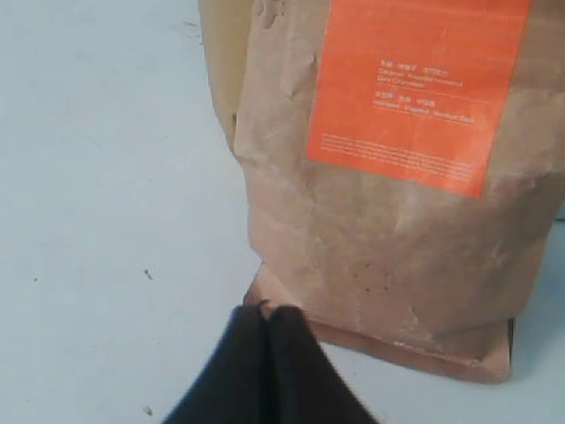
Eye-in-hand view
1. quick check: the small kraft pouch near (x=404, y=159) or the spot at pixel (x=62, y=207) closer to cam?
small kraft pouch near (x=404, y=159)
